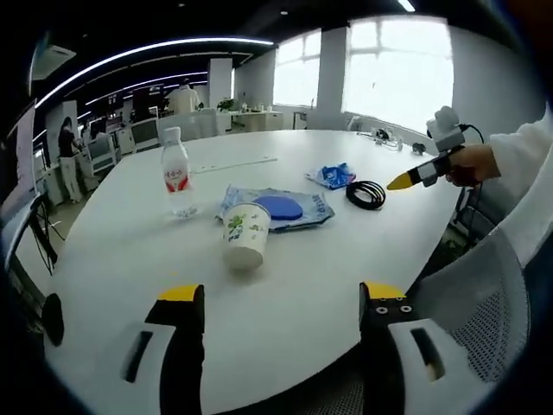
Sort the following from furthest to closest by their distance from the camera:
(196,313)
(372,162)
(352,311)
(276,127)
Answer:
(276,127) > (372,162) > (352,311) > (196,313)

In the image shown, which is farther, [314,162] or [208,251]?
[314,162]

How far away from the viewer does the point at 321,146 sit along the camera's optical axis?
2.890 feet

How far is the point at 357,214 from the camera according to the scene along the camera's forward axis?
0.370 m

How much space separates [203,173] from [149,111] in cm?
314.5

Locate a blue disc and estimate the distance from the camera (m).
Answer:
[279, 208], 0.355 m

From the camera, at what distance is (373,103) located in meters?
2.075

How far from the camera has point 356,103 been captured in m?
2.334

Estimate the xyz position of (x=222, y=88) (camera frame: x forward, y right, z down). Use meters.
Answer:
(4.844, -1.933, -3.810)

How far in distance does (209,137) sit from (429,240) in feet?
4.492

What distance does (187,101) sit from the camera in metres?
2.141

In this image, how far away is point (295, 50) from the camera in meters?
3.007

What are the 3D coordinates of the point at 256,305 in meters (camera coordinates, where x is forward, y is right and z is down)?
(0.195, -0.031, 0.120)

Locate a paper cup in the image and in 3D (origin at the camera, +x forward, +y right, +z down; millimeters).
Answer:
[245, 235], at (222, -45, 37)

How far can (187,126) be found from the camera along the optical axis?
3.569ft

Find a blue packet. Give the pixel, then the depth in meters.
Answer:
(333, 175), 0.504 meters

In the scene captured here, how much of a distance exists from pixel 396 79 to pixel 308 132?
180.2 centimetres

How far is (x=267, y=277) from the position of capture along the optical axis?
9.18 inches

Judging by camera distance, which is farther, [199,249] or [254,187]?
[254,187]

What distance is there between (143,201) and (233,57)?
256.98 inches

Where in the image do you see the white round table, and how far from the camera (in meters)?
(284,285), 0.222 meters

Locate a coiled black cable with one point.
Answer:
(366, 194)

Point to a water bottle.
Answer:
[176, 175]
